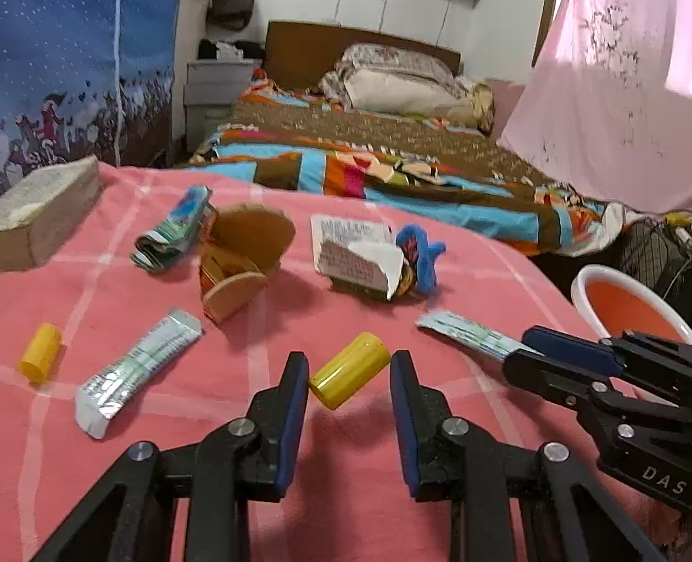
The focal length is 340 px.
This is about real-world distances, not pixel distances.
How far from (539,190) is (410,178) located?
1.838 feet

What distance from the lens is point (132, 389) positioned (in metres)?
0.112

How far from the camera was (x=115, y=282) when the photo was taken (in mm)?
165

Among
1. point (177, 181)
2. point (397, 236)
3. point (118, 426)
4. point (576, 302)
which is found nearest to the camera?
point (118, 426)

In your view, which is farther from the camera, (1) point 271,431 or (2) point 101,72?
(2) point 101,72

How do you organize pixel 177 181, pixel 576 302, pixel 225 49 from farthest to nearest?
pixel 225 49, pixel 576 302, pixel 177 181

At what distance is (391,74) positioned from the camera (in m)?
1.671

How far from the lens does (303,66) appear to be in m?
1.941

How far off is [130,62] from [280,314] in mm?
1227

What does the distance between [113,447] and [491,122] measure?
228.7 centimetres

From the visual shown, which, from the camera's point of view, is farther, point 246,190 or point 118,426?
point 246,190

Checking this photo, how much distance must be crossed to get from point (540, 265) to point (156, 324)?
2.403 feet

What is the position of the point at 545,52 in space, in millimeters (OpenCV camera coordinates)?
(1048, -1200, 1234)

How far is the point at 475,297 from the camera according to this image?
0.219 meters

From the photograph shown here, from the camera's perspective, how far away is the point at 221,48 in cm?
160.6

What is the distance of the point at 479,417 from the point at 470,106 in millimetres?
2154

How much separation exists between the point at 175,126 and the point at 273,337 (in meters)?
1.892

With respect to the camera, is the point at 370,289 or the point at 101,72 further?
the point at 101,72

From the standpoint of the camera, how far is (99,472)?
0.088m

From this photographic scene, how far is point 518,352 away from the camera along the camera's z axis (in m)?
0.136

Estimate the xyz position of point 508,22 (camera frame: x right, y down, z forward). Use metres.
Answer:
(1.051, -1.672, 1.515)

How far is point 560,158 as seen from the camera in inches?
49.22

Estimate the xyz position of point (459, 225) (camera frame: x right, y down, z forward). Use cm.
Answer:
(21.6, -10.6, 61.0)
